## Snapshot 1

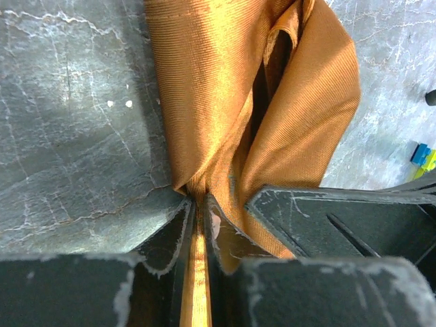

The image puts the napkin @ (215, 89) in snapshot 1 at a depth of 0.11 m.
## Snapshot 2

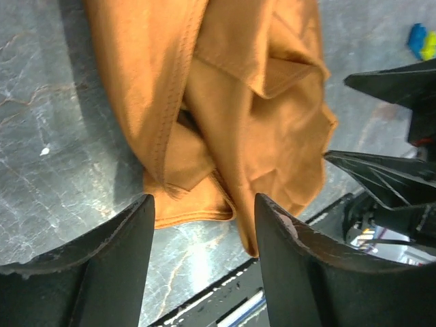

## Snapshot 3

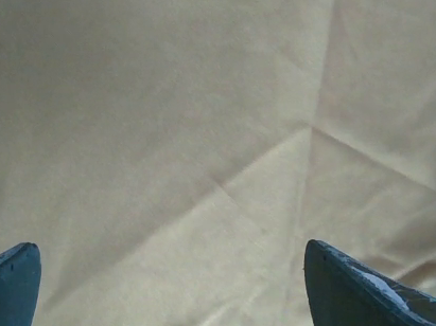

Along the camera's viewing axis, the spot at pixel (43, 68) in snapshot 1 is 0.08 m out.
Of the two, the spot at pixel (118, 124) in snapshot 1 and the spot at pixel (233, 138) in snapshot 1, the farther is the spot at pixel (233, 138) in snapshot 1.
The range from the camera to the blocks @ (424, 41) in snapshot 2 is 0.46 m.
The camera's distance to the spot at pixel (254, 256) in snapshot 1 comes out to 0.08 m.
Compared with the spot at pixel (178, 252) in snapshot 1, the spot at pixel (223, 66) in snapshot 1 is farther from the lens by 0.03 m.
